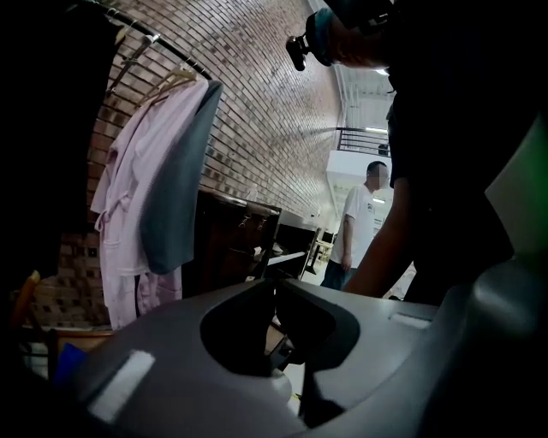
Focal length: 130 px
viewer distance to the surface at (360, 156): 2578 millimeters
viewer distance to the surface at (364, 131): 2722 millimeters
viewer distance to the surface at (280, 252): 911 millimeters
viewer distance to the surface at (229, 109): 671 millimeters
viewer distance to the surface at (238, 163): 889 millimeters
